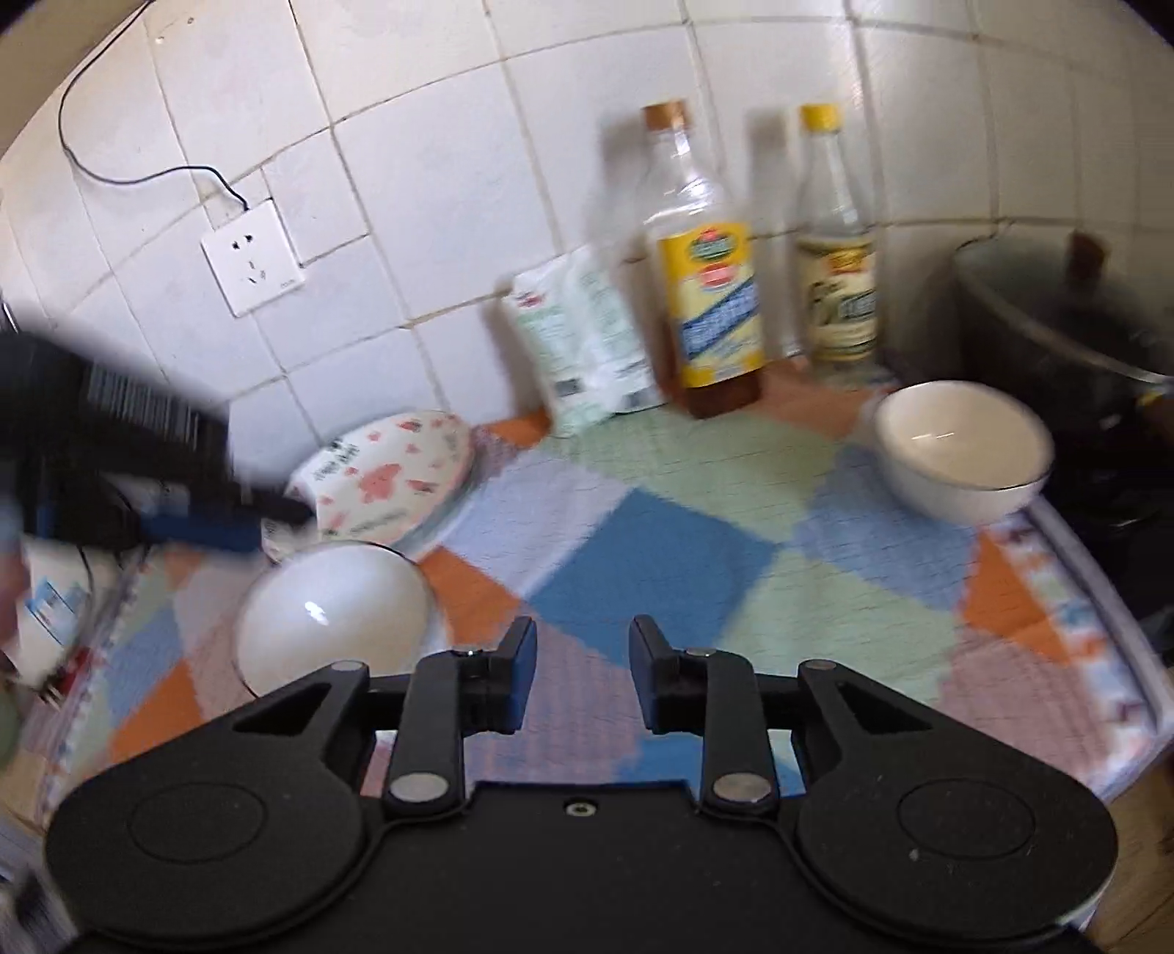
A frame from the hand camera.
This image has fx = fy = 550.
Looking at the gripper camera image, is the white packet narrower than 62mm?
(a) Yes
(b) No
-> b
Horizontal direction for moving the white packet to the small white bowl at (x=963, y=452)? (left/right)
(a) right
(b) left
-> a
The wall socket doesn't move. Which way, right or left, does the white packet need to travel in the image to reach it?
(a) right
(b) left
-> b
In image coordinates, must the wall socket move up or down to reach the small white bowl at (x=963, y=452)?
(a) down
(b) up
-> a
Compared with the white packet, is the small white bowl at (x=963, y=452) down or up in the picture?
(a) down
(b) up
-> a
